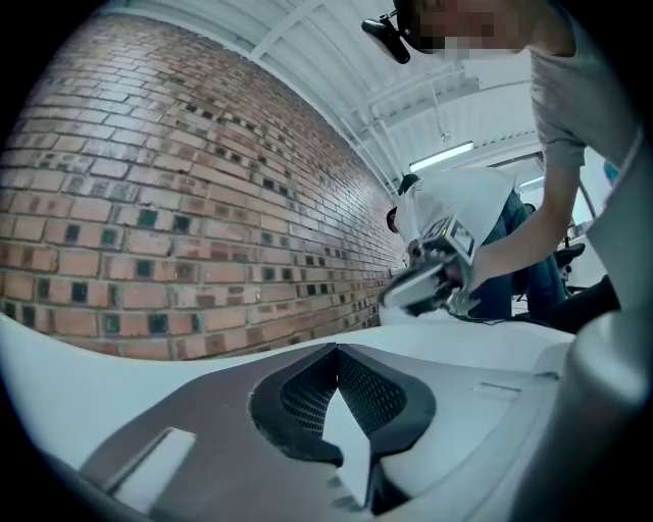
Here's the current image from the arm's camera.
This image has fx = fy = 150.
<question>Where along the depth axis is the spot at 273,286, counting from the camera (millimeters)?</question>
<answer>I'd estimate 488 mm.</answer>
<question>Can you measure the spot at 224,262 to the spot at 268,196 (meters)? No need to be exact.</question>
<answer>It's about 0.32 m.</answer>
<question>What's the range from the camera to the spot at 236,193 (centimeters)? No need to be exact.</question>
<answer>Maybe 45 cm.</answer>
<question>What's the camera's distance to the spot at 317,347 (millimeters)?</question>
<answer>Depth: 97 mm.</answer>
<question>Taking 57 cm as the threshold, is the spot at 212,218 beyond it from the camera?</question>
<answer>nope</answer>
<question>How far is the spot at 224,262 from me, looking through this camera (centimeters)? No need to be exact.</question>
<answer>It's 38 cm away.</answer>
